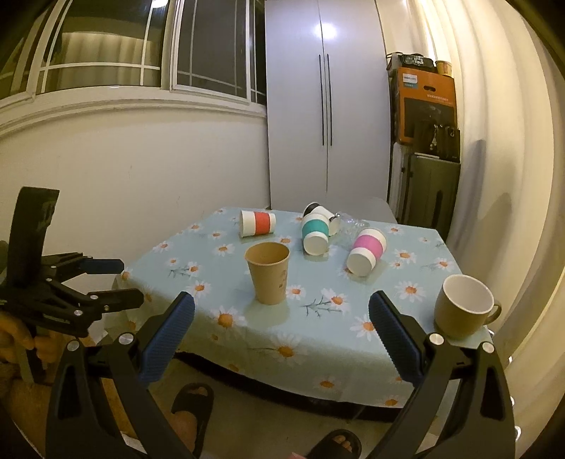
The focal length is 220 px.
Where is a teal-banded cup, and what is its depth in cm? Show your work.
Position in the image: (314, 224)
Edges: (302, 234), (328, 234)
Size in pixels = 328 - 302 = 26 px
Real size ~ 6.0 cm
Distance from the camera = focal length * real size / size in pixels = 220 * 6.0 / 26 = 50.8 cm
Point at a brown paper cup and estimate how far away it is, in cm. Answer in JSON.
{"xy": [273, 284], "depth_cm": 32.0}
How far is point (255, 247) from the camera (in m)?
0.353
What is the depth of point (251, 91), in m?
1.415
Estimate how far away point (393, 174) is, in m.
1.416
